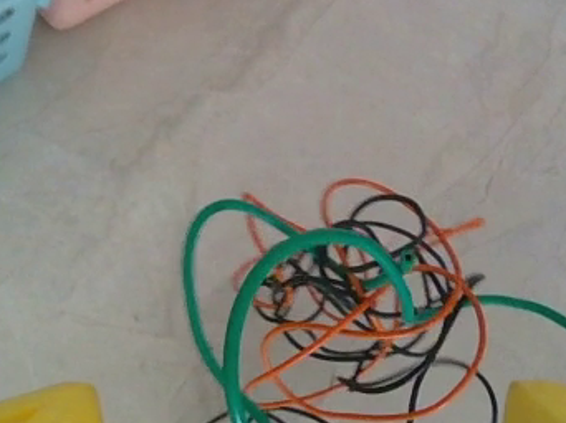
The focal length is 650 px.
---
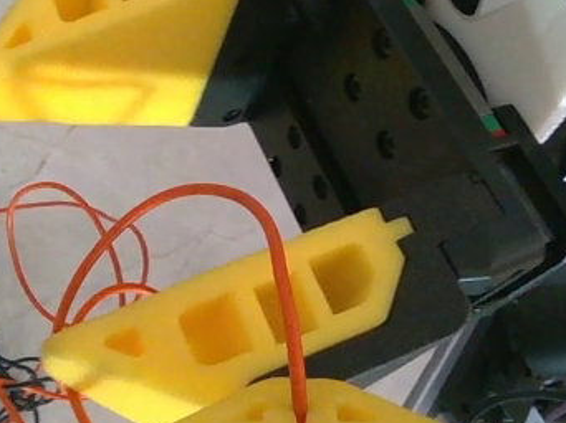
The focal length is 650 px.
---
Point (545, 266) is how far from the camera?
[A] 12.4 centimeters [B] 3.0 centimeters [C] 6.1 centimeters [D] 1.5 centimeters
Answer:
[A]
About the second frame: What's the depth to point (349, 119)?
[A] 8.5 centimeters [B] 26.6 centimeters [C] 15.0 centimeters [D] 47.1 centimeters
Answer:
[C]
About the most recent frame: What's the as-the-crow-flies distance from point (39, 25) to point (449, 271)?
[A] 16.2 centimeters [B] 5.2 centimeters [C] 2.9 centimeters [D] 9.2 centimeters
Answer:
[D]
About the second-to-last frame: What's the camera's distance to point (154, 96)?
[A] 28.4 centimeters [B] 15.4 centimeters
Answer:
[A]
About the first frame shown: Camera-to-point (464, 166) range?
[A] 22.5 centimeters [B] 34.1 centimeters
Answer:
[B]
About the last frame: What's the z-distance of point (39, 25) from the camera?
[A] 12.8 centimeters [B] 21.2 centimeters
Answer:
[A]
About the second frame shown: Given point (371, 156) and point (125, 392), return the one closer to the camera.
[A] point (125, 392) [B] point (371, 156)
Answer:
[A]
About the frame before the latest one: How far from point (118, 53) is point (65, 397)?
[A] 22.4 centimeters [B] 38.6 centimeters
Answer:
[A]
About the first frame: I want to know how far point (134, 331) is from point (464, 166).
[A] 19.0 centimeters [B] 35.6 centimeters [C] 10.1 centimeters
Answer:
[A]
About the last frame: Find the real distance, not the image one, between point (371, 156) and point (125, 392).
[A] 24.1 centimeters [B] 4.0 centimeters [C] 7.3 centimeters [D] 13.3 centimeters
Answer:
[C]
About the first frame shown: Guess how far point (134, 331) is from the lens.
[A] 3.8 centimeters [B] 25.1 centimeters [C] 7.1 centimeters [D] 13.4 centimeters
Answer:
[B]
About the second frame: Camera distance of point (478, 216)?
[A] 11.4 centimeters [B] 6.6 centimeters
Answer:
[A]
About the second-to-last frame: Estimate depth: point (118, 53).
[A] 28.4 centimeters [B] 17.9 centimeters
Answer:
[A]
